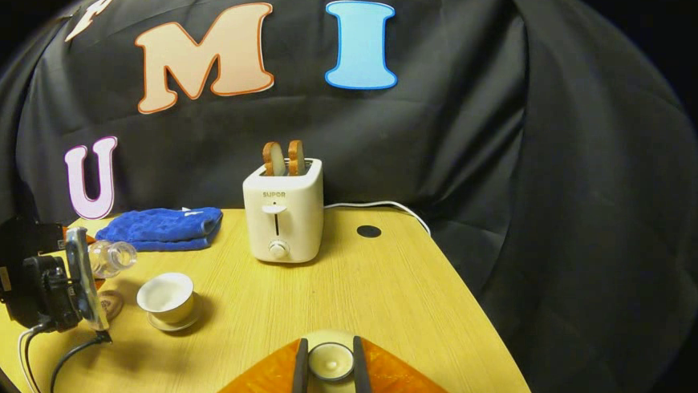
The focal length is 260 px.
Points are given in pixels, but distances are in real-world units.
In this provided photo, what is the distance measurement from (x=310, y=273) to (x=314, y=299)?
6.9cm

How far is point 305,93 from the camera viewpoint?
560 mm

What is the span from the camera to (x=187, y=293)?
0.263 metres

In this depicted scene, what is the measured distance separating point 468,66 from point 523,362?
922mm

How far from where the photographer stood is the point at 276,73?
1.751 ft

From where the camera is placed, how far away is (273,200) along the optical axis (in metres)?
0.381

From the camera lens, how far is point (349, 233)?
1.787 ft

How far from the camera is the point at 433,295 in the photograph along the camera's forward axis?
34.8cm

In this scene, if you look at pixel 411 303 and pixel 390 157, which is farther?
pixel 390 157

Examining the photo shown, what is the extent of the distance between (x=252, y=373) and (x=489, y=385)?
265 millimetres

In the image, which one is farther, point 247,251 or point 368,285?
point 247,251

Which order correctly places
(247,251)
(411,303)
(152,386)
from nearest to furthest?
(152,386) → (411,303) → (247,251)

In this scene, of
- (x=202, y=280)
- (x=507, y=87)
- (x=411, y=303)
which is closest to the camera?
(x=411, y=303)

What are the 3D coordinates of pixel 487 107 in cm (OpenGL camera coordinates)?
(33.9, 26.0, -53.9)

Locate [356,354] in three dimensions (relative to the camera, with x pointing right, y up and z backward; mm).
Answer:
(5, -92, -110)

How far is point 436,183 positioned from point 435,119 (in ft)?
0.587

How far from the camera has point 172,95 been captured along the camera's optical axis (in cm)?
50.0

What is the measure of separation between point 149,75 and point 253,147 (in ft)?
1.292

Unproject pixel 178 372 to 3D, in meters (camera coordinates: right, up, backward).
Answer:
(-0.197, -0.220, -0.179)

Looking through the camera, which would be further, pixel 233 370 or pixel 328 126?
pixel 328 126

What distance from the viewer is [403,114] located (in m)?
0.566

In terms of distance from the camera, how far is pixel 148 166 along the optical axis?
0.582 m

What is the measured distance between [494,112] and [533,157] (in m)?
0.157
